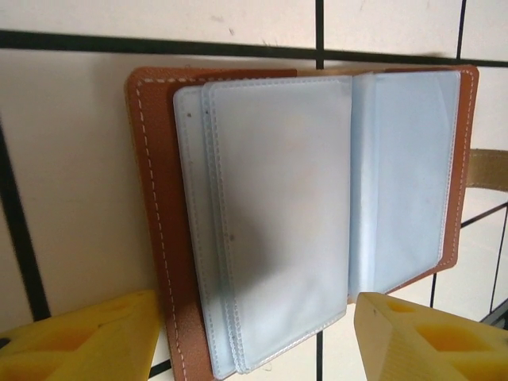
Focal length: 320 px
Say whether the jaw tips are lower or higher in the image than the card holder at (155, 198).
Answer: Lower
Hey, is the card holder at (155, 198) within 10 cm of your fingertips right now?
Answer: Yes
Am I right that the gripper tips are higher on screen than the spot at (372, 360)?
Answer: Yes
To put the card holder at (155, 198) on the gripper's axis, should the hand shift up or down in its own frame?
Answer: Up
